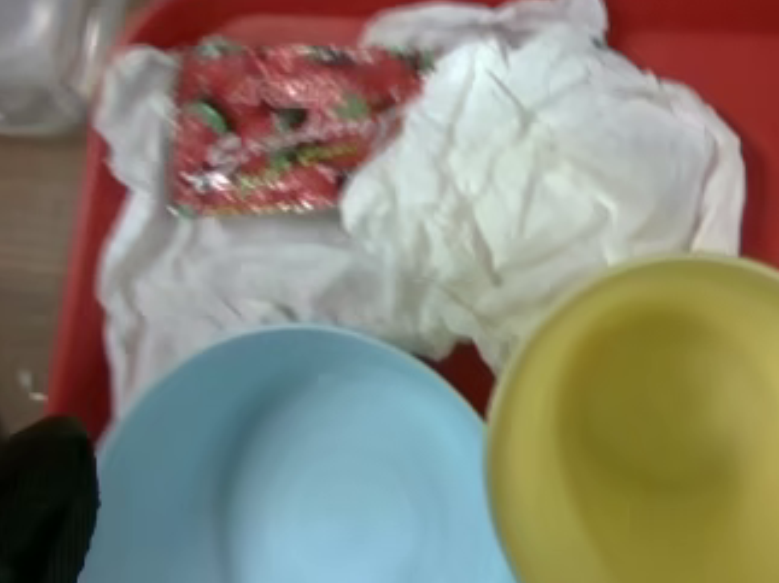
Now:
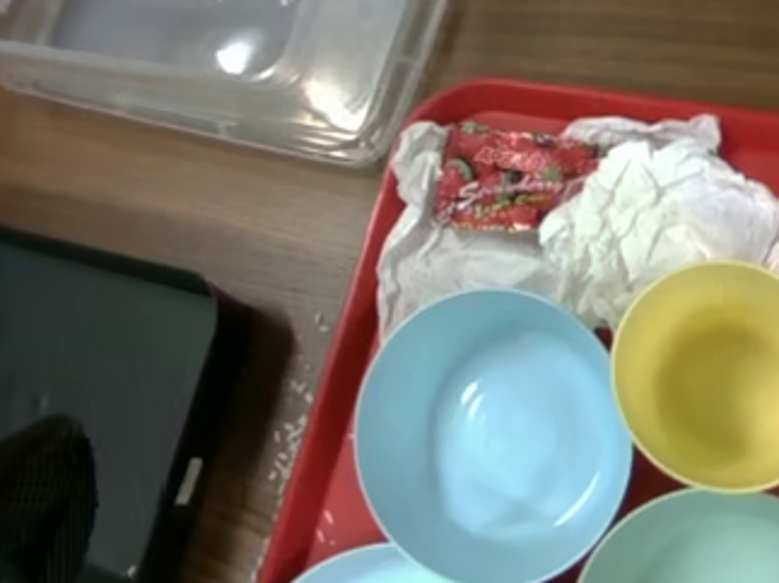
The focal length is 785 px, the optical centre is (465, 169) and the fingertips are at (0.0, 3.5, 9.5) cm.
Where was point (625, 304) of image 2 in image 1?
[497, 312]
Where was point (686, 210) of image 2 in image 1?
[569, 142]
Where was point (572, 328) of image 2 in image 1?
[413, 369]
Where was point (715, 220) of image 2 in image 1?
[618, 153]
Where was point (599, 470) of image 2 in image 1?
[489, 564]
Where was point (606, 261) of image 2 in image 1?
[456, 242]
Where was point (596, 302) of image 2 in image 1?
[449, 310]
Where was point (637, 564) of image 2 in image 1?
out of view
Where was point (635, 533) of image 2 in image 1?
out of view
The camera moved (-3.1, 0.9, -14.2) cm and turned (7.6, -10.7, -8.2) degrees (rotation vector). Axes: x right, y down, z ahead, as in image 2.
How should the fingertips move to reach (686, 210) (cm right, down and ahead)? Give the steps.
Same point in image 1: (569, 142)
Lens distortion: small
With the camera's turn undone = (569, 142) rotated by (-7.6, 10.7, 8.2) degrees = (720, 274)
Parallax in y = 274 - 210 = 64 px
Pixels from centre = 274 - 169 = 105 px
Depth = (focal length × move down - pixels from centre × move ahead) / parallax = (785 × 0.9 - 105 × (-14.2)) / 64 = (706.5 - (-1491)) / 64 = 2197.5 / 64 = 34.3 cm
Right of the camera = (x - centre x) × depth / focal length = (686 - 465) × 34.3 / 785 = 9.7 cm
Down from the camera = (y - centre y) × depth / focal length = (210 - 169) × 34.3 / 785 = 1.8 cm
Offset = (right, down, depth) - fingertips = (9.7, 1.8, 34.3) - (0.0, 3.5, 9.5) = (9.7, -1.7, 24.8) cm
Would the fingertips close on that exact spot? no
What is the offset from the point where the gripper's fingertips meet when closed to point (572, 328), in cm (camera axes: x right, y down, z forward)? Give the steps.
Same point in image 1: (413, 369)
Lens distortion: small
With the camera's turn undone = (413, 369) rotated by (-7.6, 10.7, 8.2) degrees = (524, 485)
Parallax in y = 485 - 328 = 157 px
Pixels from centre = 485 - 169 = 316 px
Depth = (focal length × move down - pixels from centre × move ahead) / parallax = (785 × 0.9 - 316 × (-14.2)) / 157 = (706.5 - (-4487.2)) / 157 = 5193.7 / 157 = 33.1 cm
Right of the camera = (x - centre x) × depth / focal length = (572 - 465) × 33.1 / 785 = 4.5 cm
Down from the camera = (y - centre y) × depth / focal length = (328 - 169) × 33.1 / 785 = 6.7 cm
Offset = (right, down, depth) - fingertips = (4.5, 6.7, 33.1) - (0.0, 3.5, 9.5) = (4.5, 3.2, 23.6) cm
Would the fingertips close on that exact spot? no
